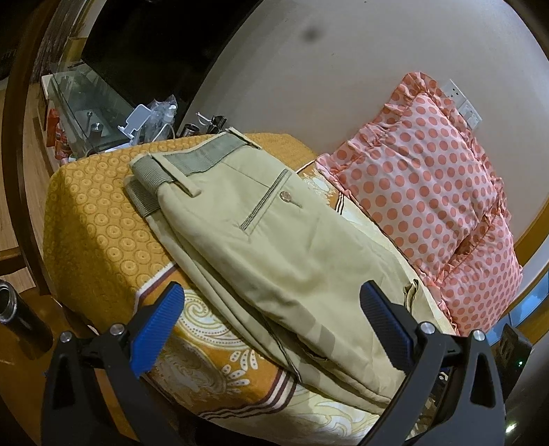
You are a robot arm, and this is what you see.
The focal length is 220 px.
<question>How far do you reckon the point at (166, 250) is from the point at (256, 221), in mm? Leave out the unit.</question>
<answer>71</answer>
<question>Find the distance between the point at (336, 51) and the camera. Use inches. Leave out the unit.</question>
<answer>18.9</answer>
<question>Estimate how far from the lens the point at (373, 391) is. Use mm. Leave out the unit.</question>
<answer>118</answer>
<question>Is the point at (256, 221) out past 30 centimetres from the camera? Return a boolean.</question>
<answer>False</answer>
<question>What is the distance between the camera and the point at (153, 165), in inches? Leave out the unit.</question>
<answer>5.1</answer>
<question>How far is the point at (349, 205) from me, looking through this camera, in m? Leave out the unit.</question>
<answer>0.453</answer>
